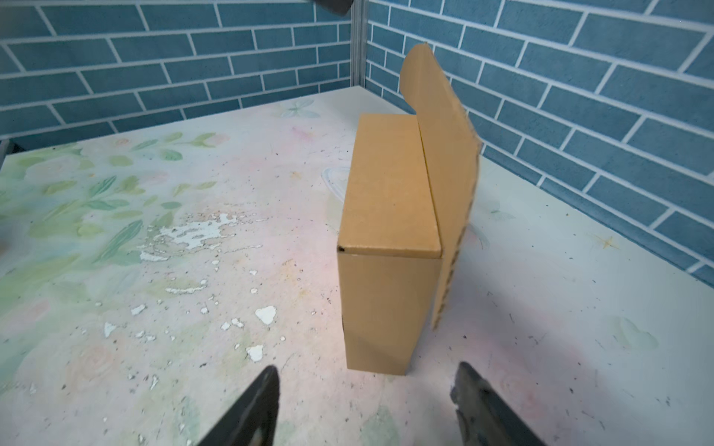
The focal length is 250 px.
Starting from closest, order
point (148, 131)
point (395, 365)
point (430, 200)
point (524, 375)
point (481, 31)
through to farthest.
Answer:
point (430, 200)
point (395, 365)
point (524, 375)
point (481, 31)
point (148, 131)

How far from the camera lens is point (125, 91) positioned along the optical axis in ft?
1.624

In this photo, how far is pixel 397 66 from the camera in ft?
2.050

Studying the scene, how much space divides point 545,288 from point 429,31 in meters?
0.515

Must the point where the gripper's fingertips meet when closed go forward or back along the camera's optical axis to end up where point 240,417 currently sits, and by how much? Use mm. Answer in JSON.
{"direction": "back", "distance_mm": 22}

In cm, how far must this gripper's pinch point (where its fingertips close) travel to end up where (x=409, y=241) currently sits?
5.7

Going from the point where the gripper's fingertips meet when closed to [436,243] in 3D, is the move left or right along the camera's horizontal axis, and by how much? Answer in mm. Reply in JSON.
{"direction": "right", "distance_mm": 35}

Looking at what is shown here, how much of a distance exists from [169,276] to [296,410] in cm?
19.7

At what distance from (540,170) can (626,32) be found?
190 millimetres

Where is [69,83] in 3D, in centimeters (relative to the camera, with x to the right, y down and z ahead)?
(-52.0, -24.8, 44.9)

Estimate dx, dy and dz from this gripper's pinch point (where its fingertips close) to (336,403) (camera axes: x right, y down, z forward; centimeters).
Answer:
(-2.0, 8.1, 11.2)

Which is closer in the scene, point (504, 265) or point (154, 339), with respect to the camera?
point (154, 339)

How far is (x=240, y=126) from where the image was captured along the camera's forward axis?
51.7cm

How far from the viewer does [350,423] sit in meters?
0.198

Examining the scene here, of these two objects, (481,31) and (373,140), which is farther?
(481,31)

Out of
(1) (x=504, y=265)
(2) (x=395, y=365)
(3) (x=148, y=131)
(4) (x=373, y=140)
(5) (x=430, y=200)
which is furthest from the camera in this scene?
(3) (x=148, y=131)

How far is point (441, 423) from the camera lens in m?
0.202

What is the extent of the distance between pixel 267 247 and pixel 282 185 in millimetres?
122

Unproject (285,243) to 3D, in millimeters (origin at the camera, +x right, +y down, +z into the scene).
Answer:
(-94, 15, 316)

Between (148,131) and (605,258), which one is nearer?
(605,258)

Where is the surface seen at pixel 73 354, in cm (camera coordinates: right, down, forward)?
(-25.3, 10.0, 22.1)

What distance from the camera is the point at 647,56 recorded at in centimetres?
31.1

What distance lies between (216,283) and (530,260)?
1.241 ft

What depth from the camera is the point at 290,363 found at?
22.4 cm

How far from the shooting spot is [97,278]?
0.270 metres

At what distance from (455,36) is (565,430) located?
0.579 meters

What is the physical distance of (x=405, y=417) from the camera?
203 millimetres
